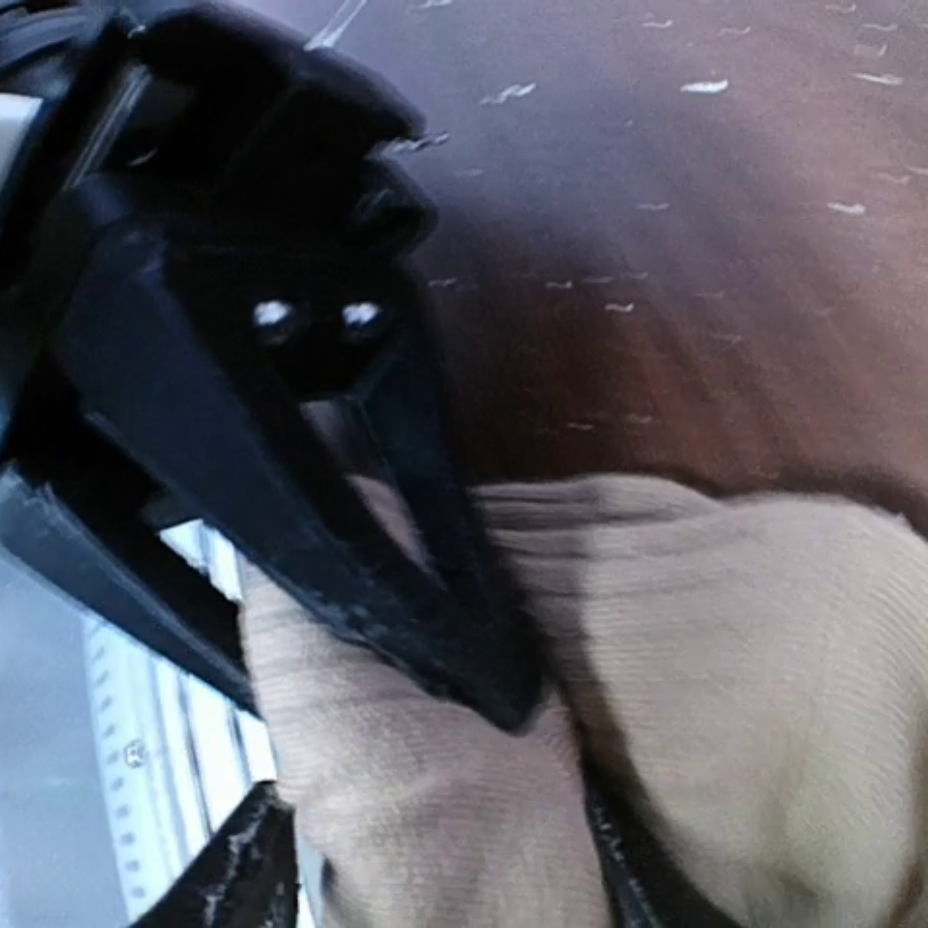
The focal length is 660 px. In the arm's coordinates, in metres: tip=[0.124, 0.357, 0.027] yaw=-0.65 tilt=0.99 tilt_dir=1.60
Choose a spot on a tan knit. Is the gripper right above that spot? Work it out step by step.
Tan knit: pixel (776, 658)
Spot straight below the gripper: (506, 791)
Error right in the image: about 0.050 m
Error up in the image: about 0.022 m
Image right, in the arm's axes = (cos(yaw), sin(yaw)) = (cos(-0.65), sin(-0.65)) = (0.796, -0.605)
Image up, in the arm's axes = (-sin(yaw), cos(yaw)) = (0.605, 0.796)
Move = error right * image right + error up * image up = 0.050 * (0.796, -0.605) + 0.022 * (0.605, 0.796) = (0.053, -0.013) m
New position = tip + move = (0.124, 0.357) + (0.053, -0.013) = (0.177, 0.344) m
Length of the move = sqrt(0.053^2 + (-0.013)^2) = 0.055 m
Lined up (within 0.02 m)? 0.055 >= 0.02, so no
